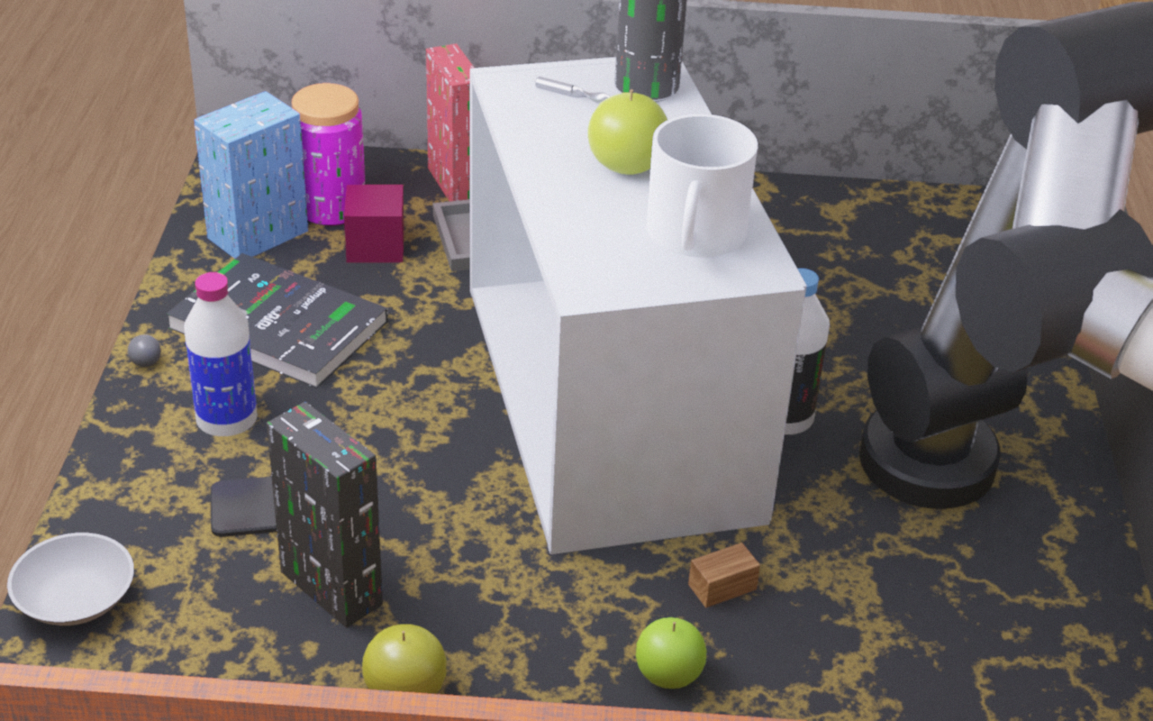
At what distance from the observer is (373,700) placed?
128.0 centimetres

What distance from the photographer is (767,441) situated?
1.603 metres

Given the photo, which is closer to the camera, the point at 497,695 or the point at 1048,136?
the point at 1048,136

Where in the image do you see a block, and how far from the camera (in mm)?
[723,575], 1572 mm

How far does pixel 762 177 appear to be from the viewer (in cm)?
215.7

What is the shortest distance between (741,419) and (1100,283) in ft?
1.306

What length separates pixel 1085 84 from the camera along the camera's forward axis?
131.8 cm

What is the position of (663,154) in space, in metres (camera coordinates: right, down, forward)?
(0.074, -0.176, 1.489)

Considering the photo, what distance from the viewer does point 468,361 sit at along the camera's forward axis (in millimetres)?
1851

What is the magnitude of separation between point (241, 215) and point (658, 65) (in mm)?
526

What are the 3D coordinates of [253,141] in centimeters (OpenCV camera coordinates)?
(-35.3, -24.0, 189.9)

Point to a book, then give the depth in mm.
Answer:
[294, 319], 1864 mm

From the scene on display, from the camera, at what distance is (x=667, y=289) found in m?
1.491

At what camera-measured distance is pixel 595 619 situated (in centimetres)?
156.9

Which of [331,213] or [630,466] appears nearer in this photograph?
[630,466]

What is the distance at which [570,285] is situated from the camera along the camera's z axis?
4.892ft

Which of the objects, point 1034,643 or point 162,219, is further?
point 162,219

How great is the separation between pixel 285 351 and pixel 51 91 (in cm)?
218.1

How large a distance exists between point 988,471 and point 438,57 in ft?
2.619
